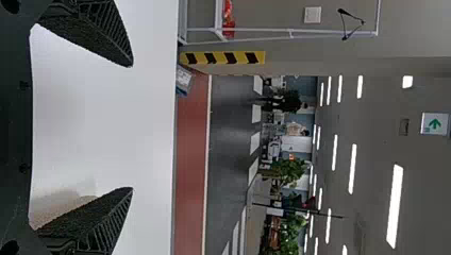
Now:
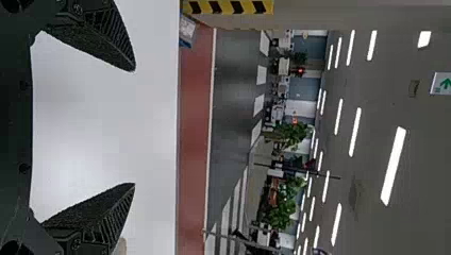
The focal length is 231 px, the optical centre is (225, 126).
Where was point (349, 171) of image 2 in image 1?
[350, 210]
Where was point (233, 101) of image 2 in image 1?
[229, 141]
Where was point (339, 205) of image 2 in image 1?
[344, 247]
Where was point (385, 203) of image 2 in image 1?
[392, 245]
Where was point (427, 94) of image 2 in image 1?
[417, 133]
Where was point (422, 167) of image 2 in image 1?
[425, 207]
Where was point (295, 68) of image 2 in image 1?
[288, 105]
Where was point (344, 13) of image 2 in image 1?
[330, 63]
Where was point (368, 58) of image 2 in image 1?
[358, 96]
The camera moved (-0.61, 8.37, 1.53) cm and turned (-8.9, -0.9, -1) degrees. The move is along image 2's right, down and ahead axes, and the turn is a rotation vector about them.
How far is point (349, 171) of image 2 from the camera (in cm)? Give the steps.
In image 1: (350, 210)
Lens distortion: small
Without the rotation = (350, 210) rotated by (8.9, 0.9, 1) degrees = (348, 174)
Shift in y = 174 - 171 = 3 px, too small to triangulate
Depth by eye ≈ 592.9 cm
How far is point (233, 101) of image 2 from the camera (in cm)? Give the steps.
In image 1: (229, 141)
Lens distortion: small
Without the rotation = (229, 141) rotated by (8.9, 0.9, 1) degrees = (233, 105)
Shift in y = 105 - 101 = 4 px, too small to triangulate
Depth by eye ≈ 440.2 cm
